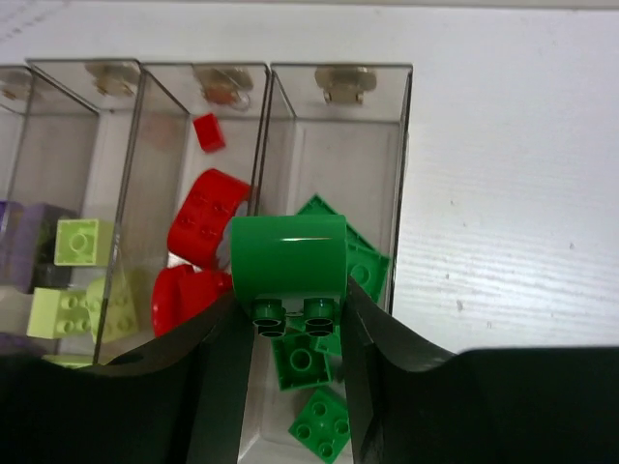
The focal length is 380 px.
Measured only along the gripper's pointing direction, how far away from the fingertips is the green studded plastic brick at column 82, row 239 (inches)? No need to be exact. Along where the gripper points, the separation between its tips and the green studded plastic brick at column 82, row 239 is 3 in.
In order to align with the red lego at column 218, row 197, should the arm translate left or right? The lateral correction needed for the red lego at column 218, row 197 is to the left.
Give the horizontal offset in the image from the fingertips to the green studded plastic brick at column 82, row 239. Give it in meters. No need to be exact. Relative to the jaws, the side-to-side position of the green studded plastic brick at column 82, row 239 is 0.15 m to the left.
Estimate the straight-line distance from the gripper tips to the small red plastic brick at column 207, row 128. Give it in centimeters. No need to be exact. The gap from the gripper tips to the small red plastic brick at column 207, row 128 is around 17 cm.
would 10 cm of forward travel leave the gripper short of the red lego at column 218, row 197 No
